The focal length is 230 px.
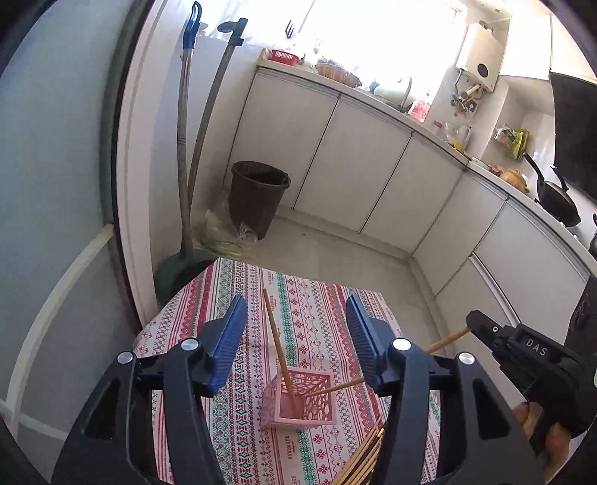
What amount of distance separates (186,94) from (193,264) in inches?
16.07

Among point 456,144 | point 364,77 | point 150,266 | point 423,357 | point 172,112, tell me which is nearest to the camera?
point 423,357

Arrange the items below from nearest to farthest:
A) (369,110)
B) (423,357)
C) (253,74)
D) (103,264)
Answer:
(423,357), (103,264), (253,74), (369,110)

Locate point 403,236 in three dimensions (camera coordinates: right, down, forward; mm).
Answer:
(633, -43, 1277)

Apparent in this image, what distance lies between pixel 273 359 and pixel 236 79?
0.889 metres

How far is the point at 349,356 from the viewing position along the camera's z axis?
40.5 cm

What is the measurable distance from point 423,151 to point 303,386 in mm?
1159

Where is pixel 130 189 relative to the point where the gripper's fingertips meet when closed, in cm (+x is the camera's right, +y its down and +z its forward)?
(-20.4, -10.1, 8.9)

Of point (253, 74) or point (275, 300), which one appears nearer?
point (275, 300)

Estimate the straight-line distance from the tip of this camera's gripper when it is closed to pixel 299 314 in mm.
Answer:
340

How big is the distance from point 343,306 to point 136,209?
1.512 ft

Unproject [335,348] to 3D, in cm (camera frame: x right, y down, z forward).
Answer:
(7.4, 20.4, 41.3)

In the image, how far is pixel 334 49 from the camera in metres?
1.153

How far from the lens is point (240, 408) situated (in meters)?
0.269

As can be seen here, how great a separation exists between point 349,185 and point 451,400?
3.754ft

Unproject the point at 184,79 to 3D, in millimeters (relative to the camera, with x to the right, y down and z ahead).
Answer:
(-211, -305, 307)

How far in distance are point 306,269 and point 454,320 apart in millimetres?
745

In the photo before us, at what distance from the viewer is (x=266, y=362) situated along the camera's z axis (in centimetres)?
35.1

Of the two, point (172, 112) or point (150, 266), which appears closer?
point (150, 266)

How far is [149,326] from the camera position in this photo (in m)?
0.316

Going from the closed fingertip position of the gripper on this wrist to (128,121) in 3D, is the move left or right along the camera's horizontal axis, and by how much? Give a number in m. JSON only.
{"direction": "left", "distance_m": 0.174}

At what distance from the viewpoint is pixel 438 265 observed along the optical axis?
1.075m

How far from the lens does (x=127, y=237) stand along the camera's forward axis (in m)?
0.243

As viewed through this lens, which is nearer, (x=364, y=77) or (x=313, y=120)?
(x=313, y=120)

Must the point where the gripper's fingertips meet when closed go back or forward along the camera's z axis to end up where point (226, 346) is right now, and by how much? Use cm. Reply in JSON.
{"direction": "back", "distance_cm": 4.6}

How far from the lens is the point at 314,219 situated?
124.8cm

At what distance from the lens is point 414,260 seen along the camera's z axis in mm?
1307
